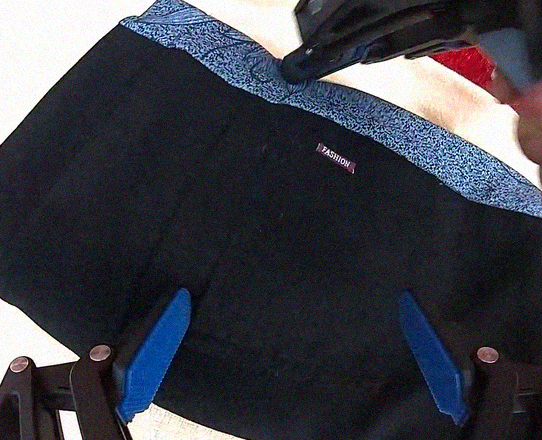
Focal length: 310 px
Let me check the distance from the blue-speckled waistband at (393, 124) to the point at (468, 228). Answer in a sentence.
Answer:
The distance is about 7.2 cm.
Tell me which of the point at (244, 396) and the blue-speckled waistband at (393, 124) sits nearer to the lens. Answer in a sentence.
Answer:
The point at (244, 396) is in front.
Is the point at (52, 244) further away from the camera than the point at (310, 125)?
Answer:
no
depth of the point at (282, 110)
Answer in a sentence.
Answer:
I'd say 14.7 cm.
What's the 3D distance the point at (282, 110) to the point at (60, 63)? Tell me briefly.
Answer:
Somewhere around 13.6 cm.
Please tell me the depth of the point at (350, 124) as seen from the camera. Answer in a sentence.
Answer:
The point at (350, 124) sits about 15.4 cm away.
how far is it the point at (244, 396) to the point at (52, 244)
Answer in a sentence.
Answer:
I get 10.2 cm.
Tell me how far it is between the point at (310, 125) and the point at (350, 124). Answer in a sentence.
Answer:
It's about 2.3 cm.
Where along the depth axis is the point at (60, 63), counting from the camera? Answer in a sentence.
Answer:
Its depth is about 13.5 cm.
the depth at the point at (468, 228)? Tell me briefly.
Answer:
Close to 14.7 cm.
